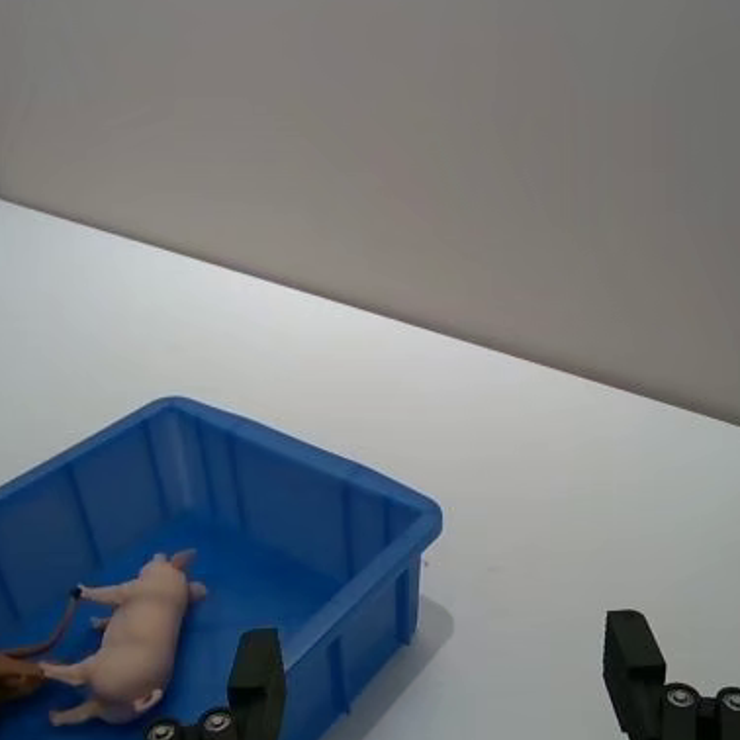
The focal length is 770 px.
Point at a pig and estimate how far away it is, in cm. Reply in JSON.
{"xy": [126, 674], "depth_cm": 31.6}
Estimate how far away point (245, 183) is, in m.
0.680
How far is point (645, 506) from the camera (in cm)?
45.6
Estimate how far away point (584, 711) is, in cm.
33.9
